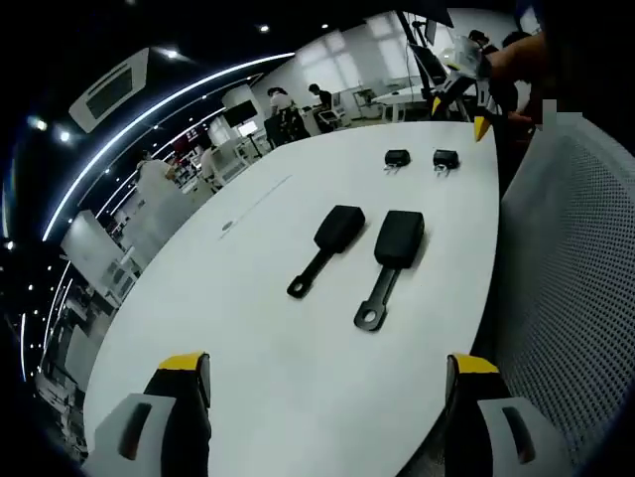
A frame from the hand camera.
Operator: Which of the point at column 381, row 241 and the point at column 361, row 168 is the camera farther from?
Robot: the point at column 361, row 168
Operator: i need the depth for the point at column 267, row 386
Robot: approximately 20.1 cm
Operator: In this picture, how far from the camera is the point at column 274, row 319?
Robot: approximately 26.6 cm
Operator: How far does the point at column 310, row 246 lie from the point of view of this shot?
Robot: approximately 33.8 cm
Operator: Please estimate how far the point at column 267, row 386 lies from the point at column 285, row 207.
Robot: approximately 37.5 cm
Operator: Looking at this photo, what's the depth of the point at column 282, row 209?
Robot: approximately 47.3 cm
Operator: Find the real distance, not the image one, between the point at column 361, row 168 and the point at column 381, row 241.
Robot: approximately 28.0 cm
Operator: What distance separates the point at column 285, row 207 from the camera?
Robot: approximately 47.2 cm
